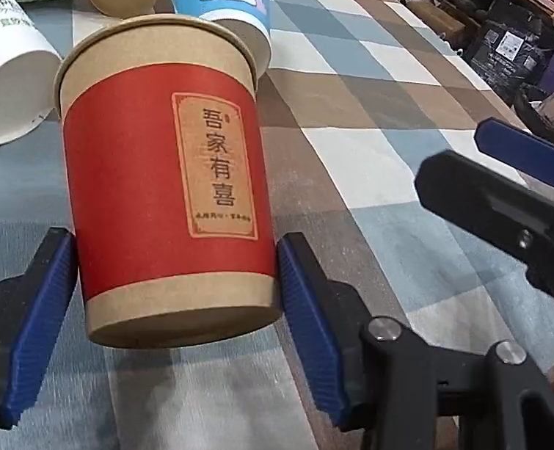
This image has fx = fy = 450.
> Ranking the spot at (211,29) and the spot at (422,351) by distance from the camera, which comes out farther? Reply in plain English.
Between the spot at (211,29) and the spot at (422,351), the more distant from the lens is the spot at (211,29).
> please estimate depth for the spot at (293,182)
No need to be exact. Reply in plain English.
Measured from the camera, the spot at (293,182) is 27 centimetres away.
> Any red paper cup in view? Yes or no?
yes
